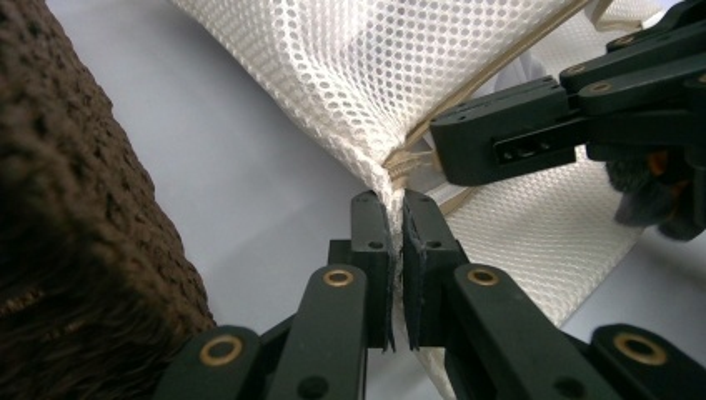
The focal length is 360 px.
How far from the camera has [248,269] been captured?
0.460 feet

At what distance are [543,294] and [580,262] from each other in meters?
0.022

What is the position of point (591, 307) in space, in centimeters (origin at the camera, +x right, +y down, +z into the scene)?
(9.7, 4.4, 14.6)

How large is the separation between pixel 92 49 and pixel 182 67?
5.6 cm

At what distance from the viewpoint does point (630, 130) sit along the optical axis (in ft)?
0.259

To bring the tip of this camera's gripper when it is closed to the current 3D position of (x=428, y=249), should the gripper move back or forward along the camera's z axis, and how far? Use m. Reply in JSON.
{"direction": "back", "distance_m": 0.042}

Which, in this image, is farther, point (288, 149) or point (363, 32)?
point (288, 149)

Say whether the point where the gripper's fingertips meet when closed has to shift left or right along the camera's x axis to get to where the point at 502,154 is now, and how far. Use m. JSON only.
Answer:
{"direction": "right", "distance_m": 0.029}

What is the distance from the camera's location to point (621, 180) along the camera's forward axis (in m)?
0.116

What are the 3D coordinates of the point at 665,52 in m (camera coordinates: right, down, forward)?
(0.079, -0.037, 0.091)

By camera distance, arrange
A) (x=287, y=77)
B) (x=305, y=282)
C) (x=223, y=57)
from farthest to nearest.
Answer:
(x=223, y=57)
(x=305, y=282)
(x=287, y=77)

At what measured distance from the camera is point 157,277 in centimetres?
6.8

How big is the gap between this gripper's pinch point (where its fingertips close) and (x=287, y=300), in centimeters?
5.0

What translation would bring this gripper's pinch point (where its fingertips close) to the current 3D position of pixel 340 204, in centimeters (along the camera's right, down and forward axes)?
(-1.5, -0.6, 4.8)

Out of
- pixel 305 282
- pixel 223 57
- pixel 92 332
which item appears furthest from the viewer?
pixel 223 57

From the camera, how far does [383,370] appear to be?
0.407ft

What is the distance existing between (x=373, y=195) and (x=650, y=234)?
0.515ft

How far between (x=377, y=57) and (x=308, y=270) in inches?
3.24

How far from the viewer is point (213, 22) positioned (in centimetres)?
14.6

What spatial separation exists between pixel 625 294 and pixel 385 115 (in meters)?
0.133

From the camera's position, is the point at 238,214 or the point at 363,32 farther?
the point at 238,214

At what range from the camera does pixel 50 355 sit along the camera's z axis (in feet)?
0.160

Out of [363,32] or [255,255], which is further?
[255,255]

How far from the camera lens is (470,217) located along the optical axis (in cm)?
15.1

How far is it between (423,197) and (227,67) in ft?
0.536

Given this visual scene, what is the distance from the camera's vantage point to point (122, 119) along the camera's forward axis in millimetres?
177

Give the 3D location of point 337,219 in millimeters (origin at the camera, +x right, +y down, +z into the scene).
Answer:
(-7, 8, 157)
